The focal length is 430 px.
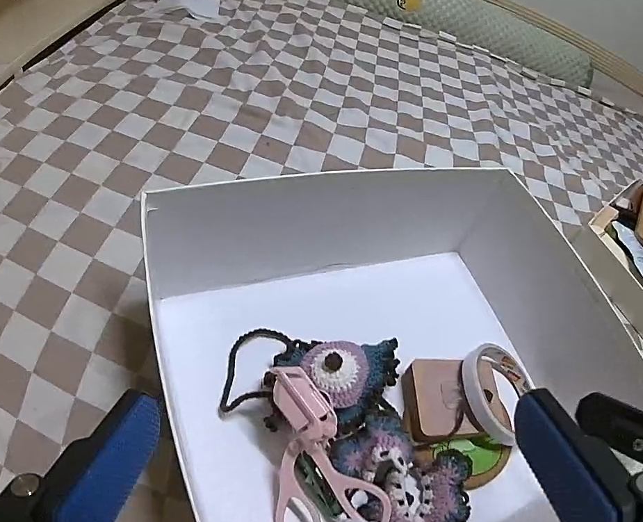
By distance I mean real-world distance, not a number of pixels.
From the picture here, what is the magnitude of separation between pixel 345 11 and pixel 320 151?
0.480 metres

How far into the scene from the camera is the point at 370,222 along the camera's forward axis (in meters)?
0.344

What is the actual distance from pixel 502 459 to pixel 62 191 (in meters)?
0.452

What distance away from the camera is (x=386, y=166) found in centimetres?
47.6

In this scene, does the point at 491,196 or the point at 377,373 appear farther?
the point at 491,196

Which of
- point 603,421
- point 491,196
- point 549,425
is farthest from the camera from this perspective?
point 491,196

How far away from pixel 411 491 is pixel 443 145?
42.9cm

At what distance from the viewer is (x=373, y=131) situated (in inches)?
20.30

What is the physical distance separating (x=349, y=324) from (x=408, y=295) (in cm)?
6.8

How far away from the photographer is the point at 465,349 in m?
0.356

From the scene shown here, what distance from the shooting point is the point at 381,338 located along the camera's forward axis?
0.346 m

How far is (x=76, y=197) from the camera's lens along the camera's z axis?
353mm

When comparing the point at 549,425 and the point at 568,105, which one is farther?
the point at 568,105

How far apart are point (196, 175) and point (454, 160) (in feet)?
1.033

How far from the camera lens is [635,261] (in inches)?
16.33

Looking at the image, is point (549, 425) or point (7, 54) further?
point (7, 54)

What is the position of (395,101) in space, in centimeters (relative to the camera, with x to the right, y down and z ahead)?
(10.6, -23.4, 58.9)

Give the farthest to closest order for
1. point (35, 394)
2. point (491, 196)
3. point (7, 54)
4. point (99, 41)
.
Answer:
point (99, 41)
point (7, 54)
point (491, 196)
point (35, 394)

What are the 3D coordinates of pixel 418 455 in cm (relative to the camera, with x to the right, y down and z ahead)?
(6.7, 13.7, 27.3)

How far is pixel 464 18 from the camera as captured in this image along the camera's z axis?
0.794m

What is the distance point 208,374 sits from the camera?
0.969ft

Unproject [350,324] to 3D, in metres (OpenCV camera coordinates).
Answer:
(0.023, 0.052, 0.348)

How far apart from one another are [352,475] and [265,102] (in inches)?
16.74
